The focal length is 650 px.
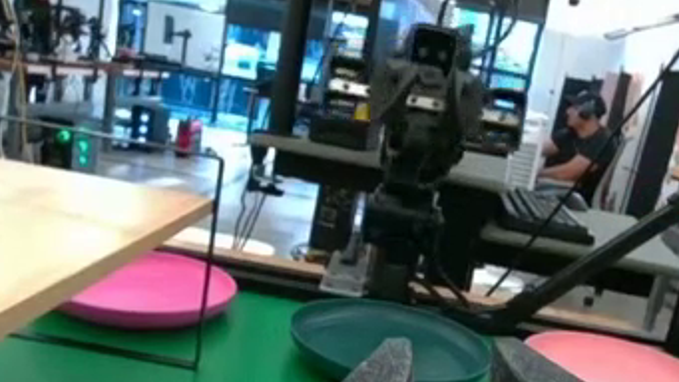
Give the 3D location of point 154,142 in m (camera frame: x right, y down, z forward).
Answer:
(-1.434, -0.367, 5.240)

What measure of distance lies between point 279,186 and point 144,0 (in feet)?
14.662

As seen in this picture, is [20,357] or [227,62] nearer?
[20,357]

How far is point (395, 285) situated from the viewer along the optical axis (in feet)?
2.548

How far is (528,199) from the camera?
132.4 centimetres

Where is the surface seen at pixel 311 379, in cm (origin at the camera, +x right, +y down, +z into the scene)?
(-2.4, 16.8, 56.5)

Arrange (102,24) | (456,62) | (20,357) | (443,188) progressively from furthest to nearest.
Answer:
1. (102,24)
2. (443,188)
3. (456,62)
4. (20,357)

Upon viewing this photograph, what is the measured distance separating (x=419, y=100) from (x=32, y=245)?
1.198 ft

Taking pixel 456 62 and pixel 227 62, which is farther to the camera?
pixel 227 62

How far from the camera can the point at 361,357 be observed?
0.611 meters

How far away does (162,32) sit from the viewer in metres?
5.300

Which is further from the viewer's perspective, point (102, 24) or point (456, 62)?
point (102, 24)

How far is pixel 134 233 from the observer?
39.6 cm

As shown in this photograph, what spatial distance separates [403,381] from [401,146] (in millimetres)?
542

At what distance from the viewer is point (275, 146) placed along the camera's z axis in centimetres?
118.2

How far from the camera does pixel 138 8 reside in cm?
528.1

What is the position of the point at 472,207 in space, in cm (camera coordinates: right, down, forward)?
(23.1, 3.0, 110.4)

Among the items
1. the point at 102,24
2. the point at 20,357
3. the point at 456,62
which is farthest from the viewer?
the point at 102,24

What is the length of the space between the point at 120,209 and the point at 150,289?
26.7 cm

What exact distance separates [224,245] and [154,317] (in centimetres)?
29.3

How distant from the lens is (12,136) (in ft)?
14.606

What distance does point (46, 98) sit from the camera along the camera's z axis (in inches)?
189.33

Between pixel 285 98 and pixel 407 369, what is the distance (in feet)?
3.814
